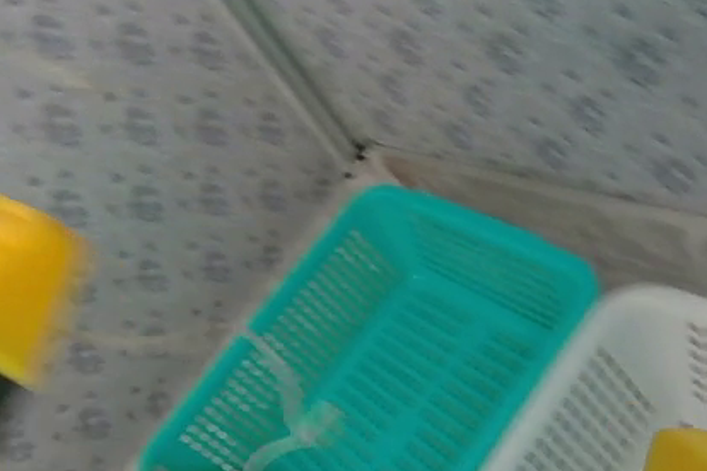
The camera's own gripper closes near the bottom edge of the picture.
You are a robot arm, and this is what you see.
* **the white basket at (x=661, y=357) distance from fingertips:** 42.8 cm
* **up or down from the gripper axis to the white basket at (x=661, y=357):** down
